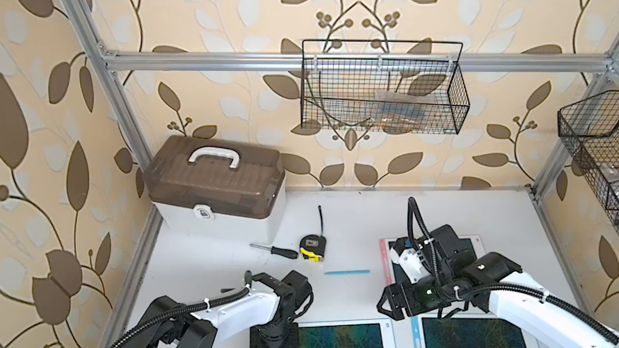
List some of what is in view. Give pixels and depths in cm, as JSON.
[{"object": "yellow black tape measure", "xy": [313, 248], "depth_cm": 105.4}, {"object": "brown lid white toolbox", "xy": [234, 191], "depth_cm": 94.5}]
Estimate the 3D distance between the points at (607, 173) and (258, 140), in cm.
84.6
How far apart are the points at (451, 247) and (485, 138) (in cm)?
60.5
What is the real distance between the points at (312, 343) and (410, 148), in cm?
61.2
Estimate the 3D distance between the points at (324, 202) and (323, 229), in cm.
10.6
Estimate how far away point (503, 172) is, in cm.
121.4
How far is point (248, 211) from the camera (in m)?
1.024
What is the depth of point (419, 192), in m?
1.228
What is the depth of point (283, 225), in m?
1.145
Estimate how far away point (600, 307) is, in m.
1.008
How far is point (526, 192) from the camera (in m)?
1.228
